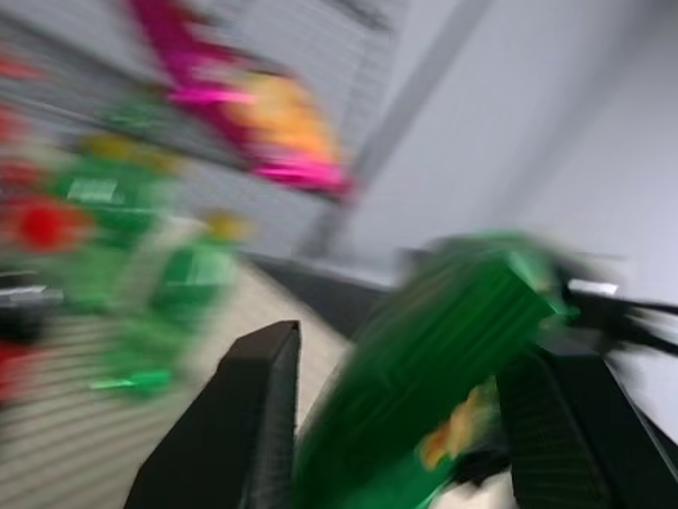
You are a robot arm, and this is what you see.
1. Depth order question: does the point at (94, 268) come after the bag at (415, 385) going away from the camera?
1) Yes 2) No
1
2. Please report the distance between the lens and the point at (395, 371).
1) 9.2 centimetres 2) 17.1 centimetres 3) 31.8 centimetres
1
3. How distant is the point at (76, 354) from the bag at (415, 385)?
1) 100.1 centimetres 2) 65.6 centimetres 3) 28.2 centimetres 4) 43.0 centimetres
4
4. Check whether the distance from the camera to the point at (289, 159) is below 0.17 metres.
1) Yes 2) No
2
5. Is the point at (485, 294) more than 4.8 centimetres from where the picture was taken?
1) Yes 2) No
1
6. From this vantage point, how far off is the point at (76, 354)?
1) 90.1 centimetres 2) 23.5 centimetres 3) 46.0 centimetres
3
